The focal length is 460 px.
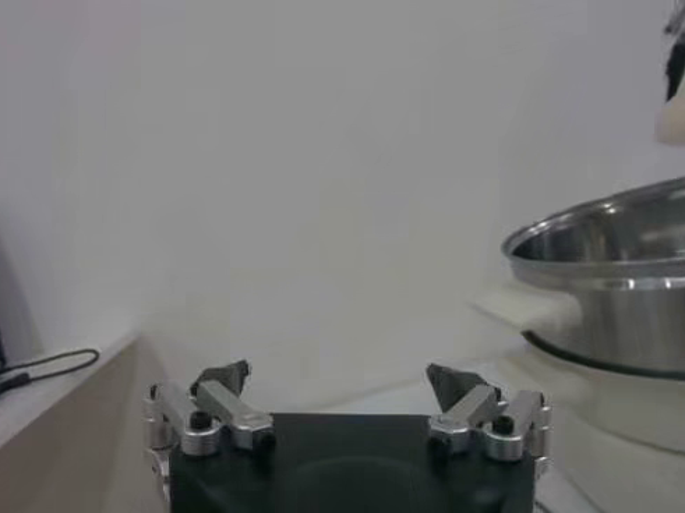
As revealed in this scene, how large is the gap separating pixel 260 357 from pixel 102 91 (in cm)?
45.4

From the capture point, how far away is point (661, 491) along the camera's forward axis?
1.043 ft

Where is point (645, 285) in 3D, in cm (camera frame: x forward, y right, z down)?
(28.2, 18.2, 1.7)

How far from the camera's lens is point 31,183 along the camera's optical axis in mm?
662

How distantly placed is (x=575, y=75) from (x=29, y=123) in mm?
783

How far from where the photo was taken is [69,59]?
63.8cm

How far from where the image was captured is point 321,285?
2.249ft

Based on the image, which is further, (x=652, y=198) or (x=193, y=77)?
(x=193, y=77)

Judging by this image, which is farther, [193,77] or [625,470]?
[193,77]

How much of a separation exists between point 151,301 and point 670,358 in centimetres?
63.4

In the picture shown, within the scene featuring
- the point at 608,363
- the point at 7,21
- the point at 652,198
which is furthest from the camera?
the point at 7,21

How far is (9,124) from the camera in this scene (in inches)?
25.58

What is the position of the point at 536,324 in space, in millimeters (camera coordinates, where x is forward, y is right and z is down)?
(323, 134, 47)

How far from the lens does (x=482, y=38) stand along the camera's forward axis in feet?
2.095

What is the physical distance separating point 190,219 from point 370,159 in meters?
0.279

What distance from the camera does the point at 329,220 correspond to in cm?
67.4

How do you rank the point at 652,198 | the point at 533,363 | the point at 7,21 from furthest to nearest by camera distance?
the point at 7,21, the point at 652,198, the point at 533,363

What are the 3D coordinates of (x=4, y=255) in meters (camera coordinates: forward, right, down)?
(0.674, -0.518, -0.001)

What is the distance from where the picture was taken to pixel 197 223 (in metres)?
0.673

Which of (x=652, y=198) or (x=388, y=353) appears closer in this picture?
(x=652, y=198)

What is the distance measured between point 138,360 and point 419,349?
0.432 meters

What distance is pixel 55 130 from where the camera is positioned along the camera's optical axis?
65.2 cm

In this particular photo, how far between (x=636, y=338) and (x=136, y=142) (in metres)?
0.645
